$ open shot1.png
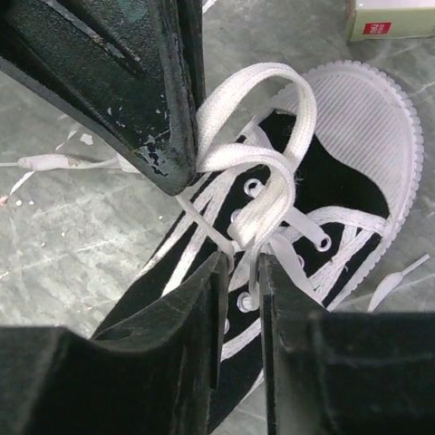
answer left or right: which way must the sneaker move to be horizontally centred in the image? left
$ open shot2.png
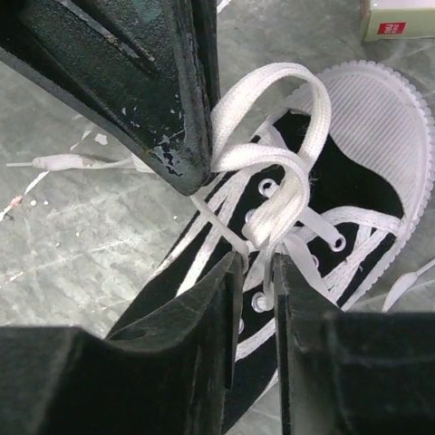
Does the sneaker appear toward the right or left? right
